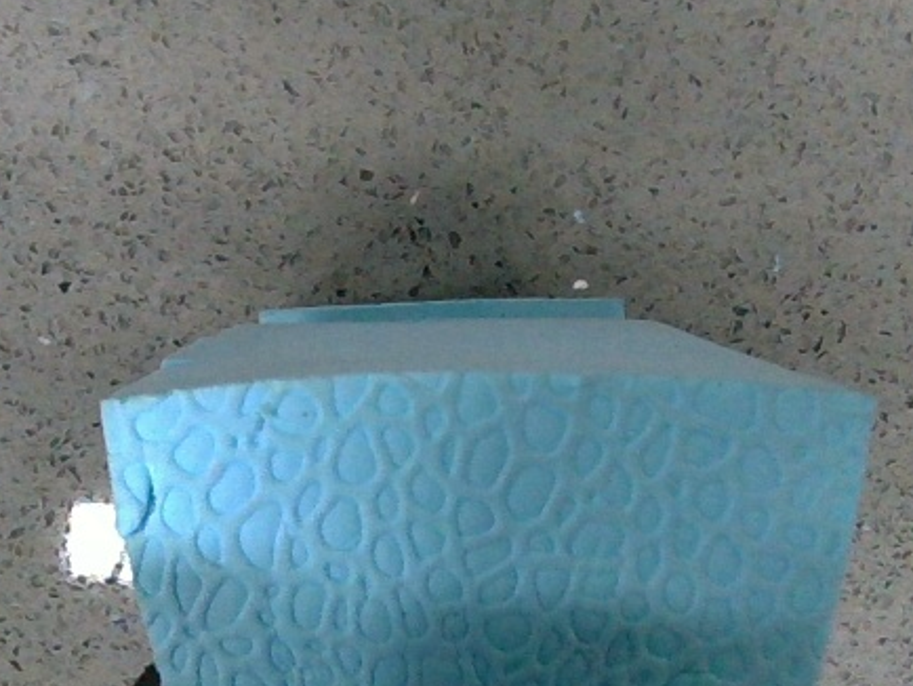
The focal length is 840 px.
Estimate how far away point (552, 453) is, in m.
0.066
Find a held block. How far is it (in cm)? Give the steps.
Position in the image: (489, 621)
Endpoints: (141, 616), (832, 616)
Size in pixels = 832 − 141 = 691 px
Actual size ≈ 5.8 cm
Distance from the camera = focal length × actual size / size in pixels = 840 × 5.8 / 691 = 7.1 cm
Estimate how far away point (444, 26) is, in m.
0.185
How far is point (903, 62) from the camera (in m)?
0.193
